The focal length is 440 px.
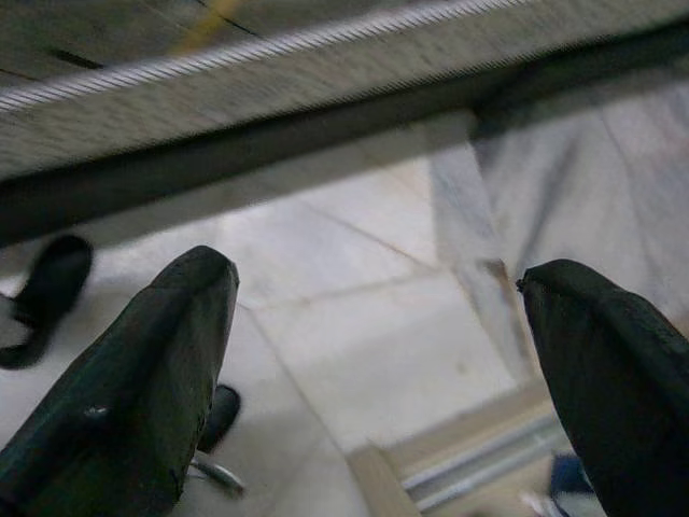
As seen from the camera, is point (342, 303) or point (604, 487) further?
point (342, 303)

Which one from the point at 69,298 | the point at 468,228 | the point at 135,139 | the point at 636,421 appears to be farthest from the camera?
the point at 468,228

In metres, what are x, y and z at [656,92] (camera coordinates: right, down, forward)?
(0.580, -0.306, 0.828)

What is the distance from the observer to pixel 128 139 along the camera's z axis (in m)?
0.341

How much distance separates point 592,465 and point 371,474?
2.109 ft

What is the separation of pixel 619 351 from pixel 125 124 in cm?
33.5

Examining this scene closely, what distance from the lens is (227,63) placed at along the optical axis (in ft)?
0.914

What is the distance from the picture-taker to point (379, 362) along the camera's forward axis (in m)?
0.666

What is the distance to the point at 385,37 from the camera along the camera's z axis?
0.303 m

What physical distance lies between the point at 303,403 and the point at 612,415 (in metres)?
0.609

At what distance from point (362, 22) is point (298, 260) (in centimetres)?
40.2

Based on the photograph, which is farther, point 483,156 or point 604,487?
point 483,156

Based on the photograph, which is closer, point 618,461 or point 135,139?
point 618,461

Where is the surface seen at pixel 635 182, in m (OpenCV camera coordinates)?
(0.527, -0.133, 0.803)

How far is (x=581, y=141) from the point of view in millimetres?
789

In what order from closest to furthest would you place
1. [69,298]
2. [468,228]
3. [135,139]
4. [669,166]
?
[135,139] → [69,298] → [468,228] → [669,166]

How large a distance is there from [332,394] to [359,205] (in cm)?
28.5

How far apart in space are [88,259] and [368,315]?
39.4cm

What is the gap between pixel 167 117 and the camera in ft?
1.069

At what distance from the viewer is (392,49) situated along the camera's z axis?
0.322 meters

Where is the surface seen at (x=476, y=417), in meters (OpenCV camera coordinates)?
(0.204, 0.254, 0.692)

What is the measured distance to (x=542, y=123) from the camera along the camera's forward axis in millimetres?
766

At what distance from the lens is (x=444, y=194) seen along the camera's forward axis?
2.302 feet
